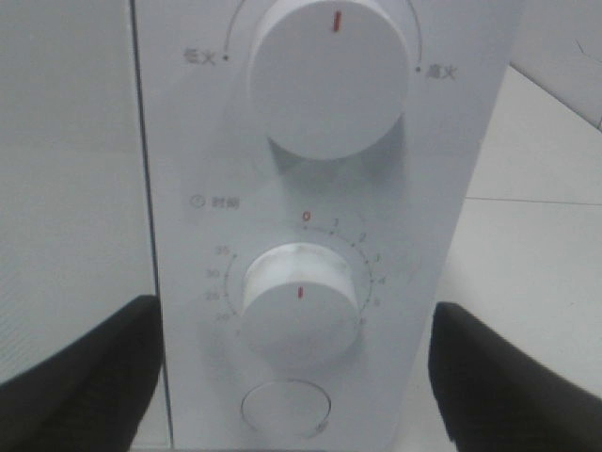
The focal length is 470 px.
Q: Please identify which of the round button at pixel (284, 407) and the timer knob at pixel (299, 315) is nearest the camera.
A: the timer knob
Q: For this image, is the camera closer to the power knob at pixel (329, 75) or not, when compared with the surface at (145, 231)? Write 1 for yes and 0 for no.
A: 1
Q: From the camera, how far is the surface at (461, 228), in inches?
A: 15 inches
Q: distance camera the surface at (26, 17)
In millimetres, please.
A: 100 millimetres
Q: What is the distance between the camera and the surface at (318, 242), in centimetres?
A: 13 centimetres
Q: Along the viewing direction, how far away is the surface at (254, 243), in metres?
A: 0.13 metres
